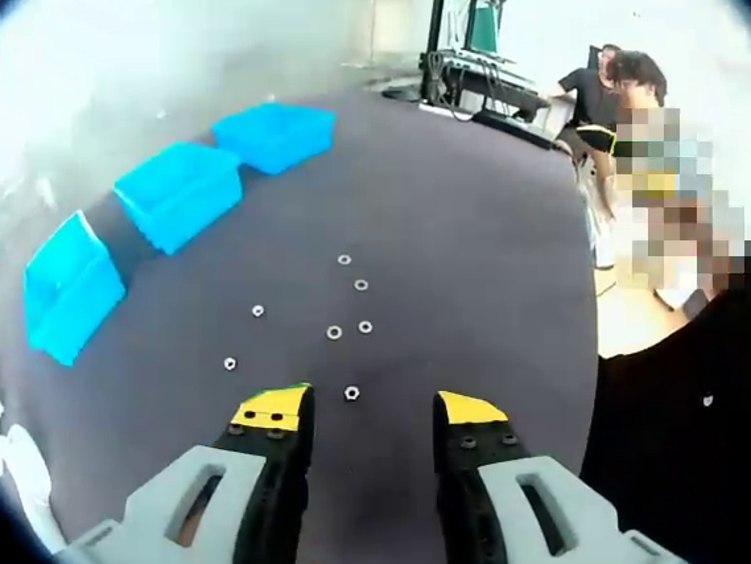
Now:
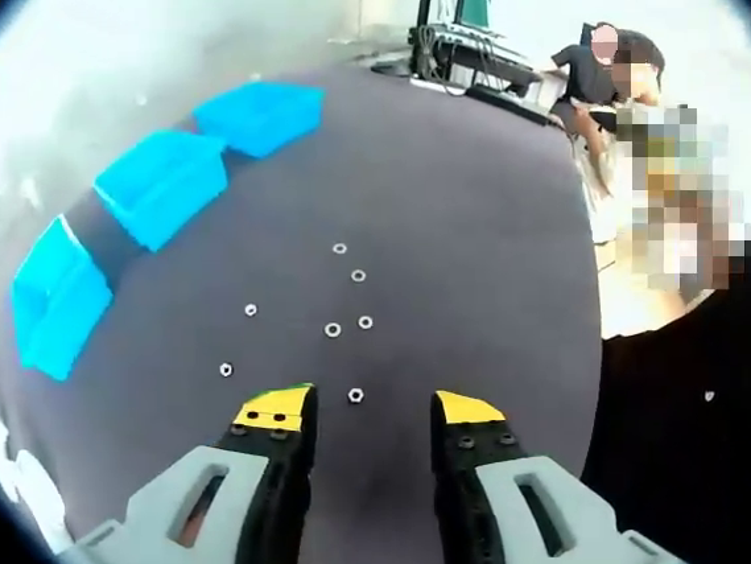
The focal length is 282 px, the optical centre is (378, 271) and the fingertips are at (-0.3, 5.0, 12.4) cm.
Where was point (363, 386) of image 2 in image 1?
[359, 384]
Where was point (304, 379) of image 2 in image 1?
[302, 379]
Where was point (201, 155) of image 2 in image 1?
[218, 167]
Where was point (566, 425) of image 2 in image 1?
[564, 428]
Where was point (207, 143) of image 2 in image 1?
[225, 156]
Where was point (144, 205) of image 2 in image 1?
[162, 210]
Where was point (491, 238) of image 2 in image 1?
[490, 253]
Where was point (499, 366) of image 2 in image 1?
[494, 371]
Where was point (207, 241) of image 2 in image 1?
[220, 248]
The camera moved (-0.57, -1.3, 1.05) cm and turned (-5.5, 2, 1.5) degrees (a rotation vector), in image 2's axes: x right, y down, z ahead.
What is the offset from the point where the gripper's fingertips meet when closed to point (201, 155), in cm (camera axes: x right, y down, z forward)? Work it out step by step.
Same point in image 1: (218, 167)
Lens distortion: too large to triangulate
Depth by eye ≈ 20.7 cm
Right of the camera ≈ -16.5 cm
Down from the camera ≈ -10.8 cm
Offset = (right, down, depth) - fingertips = (-16.5, -10.8, 20.7) - (-0.3, 5.0, 12.4) = (-16.2, -15.8, 8.3) cm
Would the fingertips close on that exact spot? no
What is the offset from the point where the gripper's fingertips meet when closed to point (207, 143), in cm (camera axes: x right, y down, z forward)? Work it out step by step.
Same point in image 1: (225, 156)
Lens distortion: too large to triangulate
Depth by eye ≈ 22.2 cm
Right of the camera ≈ -17.1 cm
Down from the camera ≈ -12.8 cm
Offset = (right, down, depth) - fingertips = (-17.1, -12.8, 22.2) - (-0.3, 5.0, 12.4) = (-16.8, -17.8, 9.8) cm
Would the fingertips close on that exact spot? no
